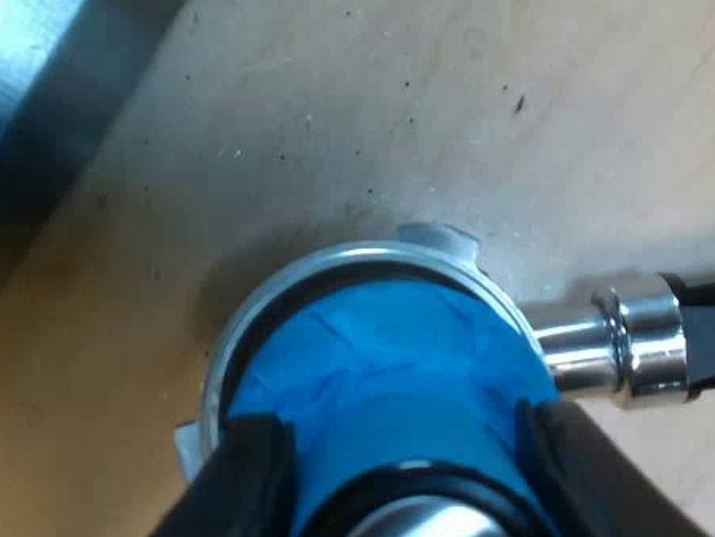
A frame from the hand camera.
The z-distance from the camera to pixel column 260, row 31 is 20 cm.
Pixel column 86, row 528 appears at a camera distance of 19 cm.
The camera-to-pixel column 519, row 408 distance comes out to 12 cm.
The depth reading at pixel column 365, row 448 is 9 cm.
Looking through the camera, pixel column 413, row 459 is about 9 cm away.
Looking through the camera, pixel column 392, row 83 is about 20 cm away.
